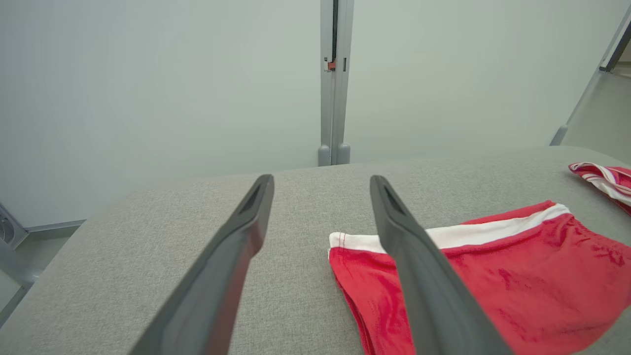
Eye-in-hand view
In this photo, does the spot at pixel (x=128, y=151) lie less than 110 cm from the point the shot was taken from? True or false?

True

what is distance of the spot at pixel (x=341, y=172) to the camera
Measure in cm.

43.7 cm

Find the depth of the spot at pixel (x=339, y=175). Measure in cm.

43.0 cm

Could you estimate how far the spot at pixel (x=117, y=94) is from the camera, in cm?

57.1 cm

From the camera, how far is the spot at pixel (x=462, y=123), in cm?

81.4 cm

